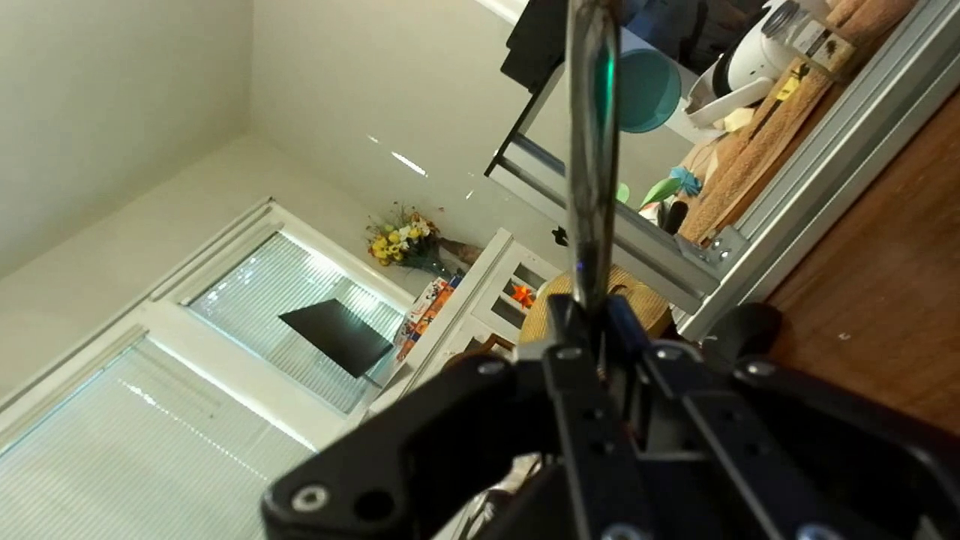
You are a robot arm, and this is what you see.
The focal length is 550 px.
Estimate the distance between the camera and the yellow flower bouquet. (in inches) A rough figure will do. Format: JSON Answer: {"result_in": 102}
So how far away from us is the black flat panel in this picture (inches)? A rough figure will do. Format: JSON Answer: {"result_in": 82}
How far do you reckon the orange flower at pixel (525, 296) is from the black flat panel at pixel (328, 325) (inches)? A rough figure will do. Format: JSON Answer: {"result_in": 32}
